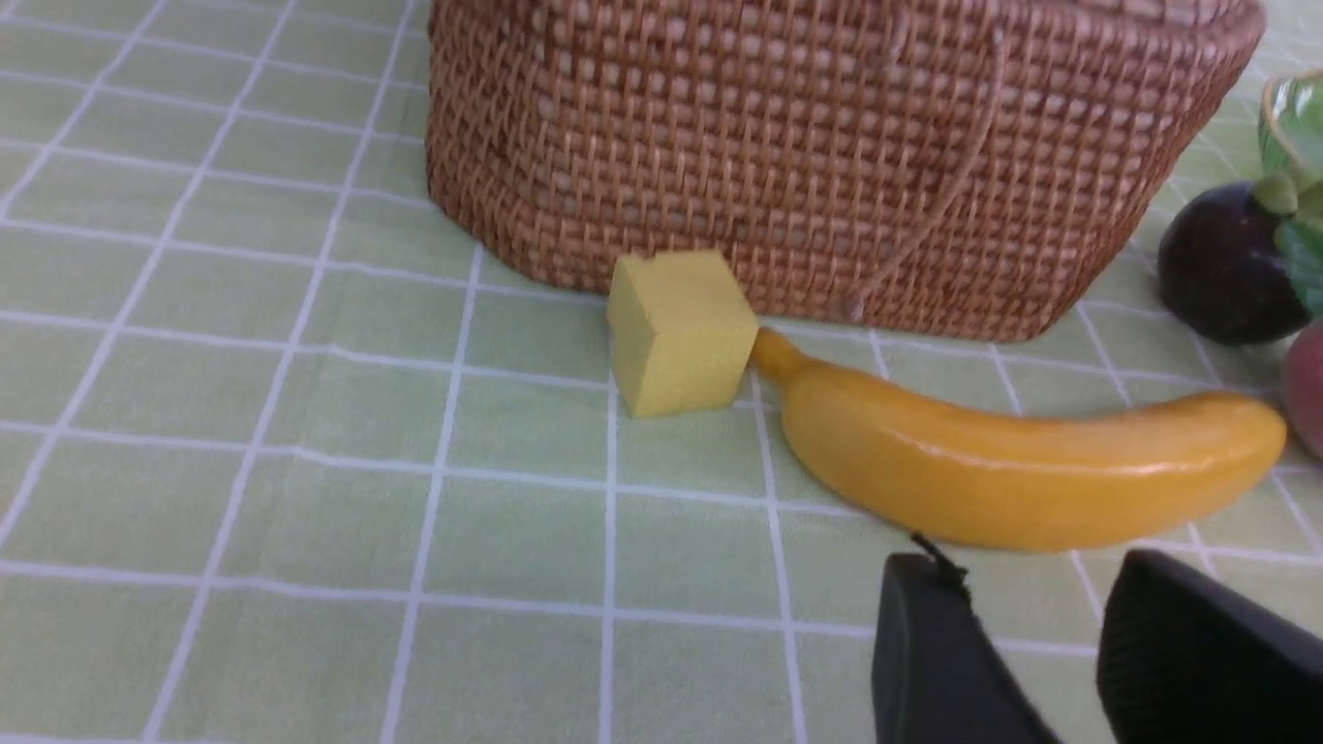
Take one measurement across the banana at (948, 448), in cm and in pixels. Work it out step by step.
True size ≈ 14.5 cm
Opposite edges: (783, 425), (1248, 490)
Size in pixels = √((1248 - 783)² + (490 - 425)²) = 470 px
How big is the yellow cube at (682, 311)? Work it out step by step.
True size ≈ 4.8 cm
Opposite edges: (675, 252), (694, 409)
Size in pixels = √((694 - 675)² + (409 - 252)²) = 158 px
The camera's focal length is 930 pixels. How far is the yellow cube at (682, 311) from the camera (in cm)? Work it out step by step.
Depth = focal length × true size / size in pixels = 930 × 4.8 / 158 = 28.3 cm
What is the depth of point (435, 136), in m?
0.32
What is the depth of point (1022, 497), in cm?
25.4
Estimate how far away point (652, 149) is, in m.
0.28
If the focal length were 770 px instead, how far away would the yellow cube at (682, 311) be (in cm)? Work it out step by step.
Depth = focal length × true size / size in pixels = 770 × 4.8 / 158 = 23.4 cm
